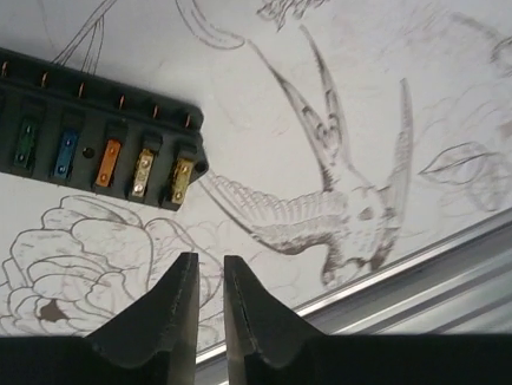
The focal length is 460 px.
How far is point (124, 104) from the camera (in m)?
0.199
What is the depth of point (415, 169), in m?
0.261
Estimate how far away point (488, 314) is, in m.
0.327
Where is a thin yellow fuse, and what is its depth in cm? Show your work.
Location: (145, 161)
Edge pixels: (136, 197), (148, 149)
Apparent size = √((148 - 136)² + (197 - 149)²) = 49 px
True size ≈ 2.1 cm
Distance from the camera = focal length × true size / apparent size = 460 × 2.1 / 49 = 19.7 cm
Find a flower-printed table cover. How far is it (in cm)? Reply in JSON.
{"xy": [384, 74], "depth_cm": 23.1}
